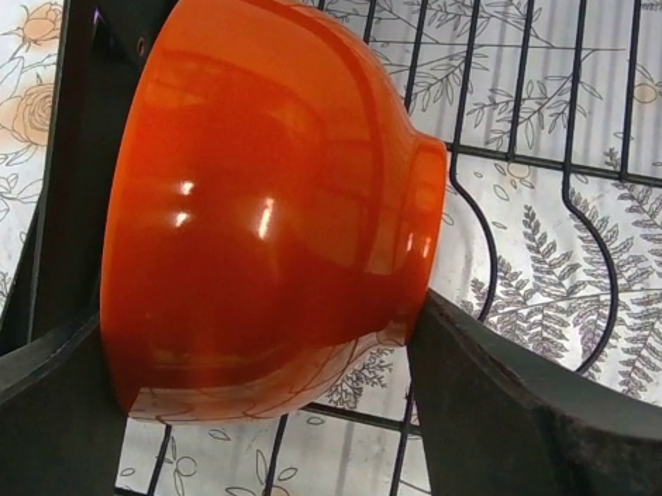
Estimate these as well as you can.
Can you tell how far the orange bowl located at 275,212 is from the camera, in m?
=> 0.103
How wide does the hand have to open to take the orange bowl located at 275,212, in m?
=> 0.062
